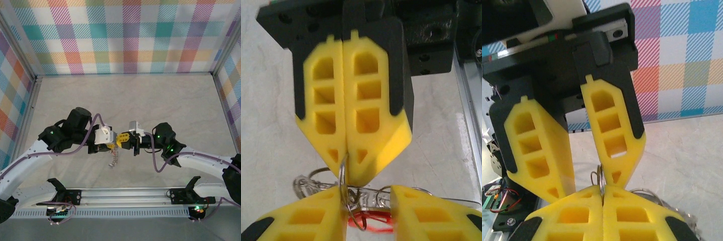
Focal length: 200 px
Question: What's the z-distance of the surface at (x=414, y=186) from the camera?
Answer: It's roughly 11.8 inches from the lens.

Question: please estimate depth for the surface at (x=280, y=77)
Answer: About 17.9 inches from the camera.

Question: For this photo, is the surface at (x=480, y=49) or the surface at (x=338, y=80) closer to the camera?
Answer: The surface at (x=338, y=80), I think.

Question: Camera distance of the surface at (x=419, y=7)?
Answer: 4.0 inches, roughly.

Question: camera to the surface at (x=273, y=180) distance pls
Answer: The camera is 14.0 inches from the surface at (x=273, y=180).

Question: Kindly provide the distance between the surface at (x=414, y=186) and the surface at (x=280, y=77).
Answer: Roughly 14.4 inches in a straight line.

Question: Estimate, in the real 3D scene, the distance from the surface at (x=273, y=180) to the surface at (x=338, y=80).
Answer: Close to 13.1 inches.

